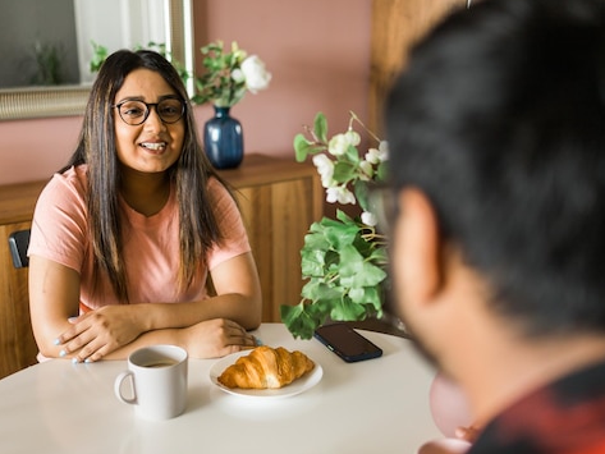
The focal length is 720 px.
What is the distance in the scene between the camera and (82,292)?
5.55ft

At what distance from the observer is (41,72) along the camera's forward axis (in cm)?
258

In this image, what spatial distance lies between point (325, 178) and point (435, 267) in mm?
652

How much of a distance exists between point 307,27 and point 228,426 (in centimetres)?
244

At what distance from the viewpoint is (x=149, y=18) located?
276 centimetres

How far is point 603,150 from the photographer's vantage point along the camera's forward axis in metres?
0.44

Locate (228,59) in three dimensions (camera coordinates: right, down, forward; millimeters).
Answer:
(-279, -630, 2706)

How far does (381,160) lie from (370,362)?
41 centimetres

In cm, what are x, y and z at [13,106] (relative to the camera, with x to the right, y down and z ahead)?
(-102, -42, 252)

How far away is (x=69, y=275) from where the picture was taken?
1565 mm

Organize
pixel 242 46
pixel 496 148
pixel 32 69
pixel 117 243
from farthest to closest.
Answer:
pixel 242 46 → pixel 32 69 → pixel 117 243 → pixel 496 148

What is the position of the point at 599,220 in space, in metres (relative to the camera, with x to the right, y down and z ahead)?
(0.18, 0.00, 0.44)

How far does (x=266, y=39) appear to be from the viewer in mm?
3092

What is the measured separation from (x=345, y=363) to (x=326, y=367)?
1.6 inches

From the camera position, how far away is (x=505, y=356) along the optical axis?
1.65 ft

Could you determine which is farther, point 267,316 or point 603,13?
point 267,316

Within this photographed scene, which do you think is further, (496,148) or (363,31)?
(363,31)

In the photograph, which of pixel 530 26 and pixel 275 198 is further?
pixel 275 198

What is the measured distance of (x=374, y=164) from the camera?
1.16 meters

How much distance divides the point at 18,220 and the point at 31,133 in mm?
544

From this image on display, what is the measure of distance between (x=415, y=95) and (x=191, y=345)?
0.99m

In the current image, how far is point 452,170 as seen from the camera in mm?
467

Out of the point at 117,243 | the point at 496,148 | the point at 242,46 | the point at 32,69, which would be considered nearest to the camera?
the point at 496,148
